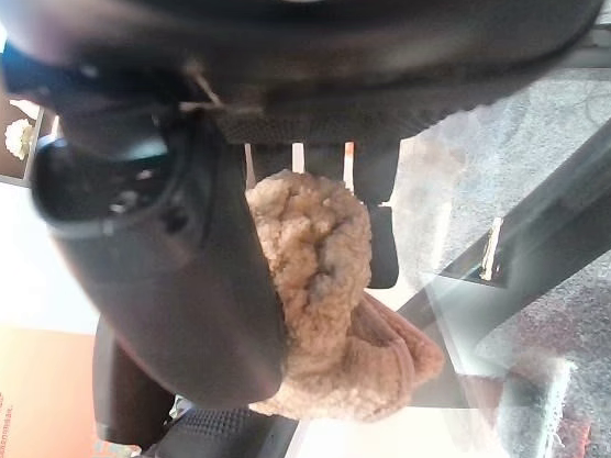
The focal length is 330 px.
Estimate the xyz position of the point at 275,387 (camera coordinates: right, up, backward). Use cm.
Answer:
(-0.7, -3.9, -8.1)

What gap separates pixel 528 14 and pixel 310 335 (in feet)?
0.228

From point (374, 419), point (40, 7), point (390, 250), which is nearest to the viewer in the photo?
point (40, 7)

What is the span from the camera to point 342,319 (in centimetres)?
7.8

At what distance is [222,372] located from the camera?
0.071 metres

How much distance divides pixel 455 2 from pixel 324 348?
0.070 metres

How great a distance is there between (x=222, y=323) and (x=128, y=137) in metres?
0.036

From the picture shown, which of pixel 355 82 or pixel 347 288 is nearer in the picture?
pixel 355 82

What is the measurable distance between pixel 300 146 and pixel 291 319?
0.184 feet

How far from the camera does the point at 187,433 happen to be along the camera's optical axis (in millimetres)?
186

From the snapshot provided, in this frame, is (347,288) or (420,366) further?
(420,366)

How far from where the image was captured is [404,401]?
9.3cm

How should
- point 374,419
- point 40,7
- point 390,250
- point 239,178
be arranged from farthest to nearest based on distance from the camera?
point 390,250, point 374,419, point 239,178, point 40,7

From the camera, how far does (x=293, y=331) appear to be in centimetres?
7.9

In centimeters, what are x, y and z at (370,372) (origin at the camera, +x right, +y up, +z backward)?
(1.7, -3.8, -8.6)

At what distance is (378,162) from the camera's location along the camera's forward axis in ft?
0.347

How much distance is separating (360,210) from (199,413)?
0.565 feet

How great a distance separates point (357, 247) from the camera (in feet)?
0.259

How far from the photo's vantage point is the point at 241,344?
0.067 meters

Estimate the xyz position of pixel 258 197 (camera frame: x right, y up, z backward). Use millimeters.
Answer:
(-12, 8, -86)

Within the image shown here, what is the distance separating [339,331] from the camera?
3.10 inches

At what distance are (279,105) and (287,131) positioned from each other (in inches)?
0.40
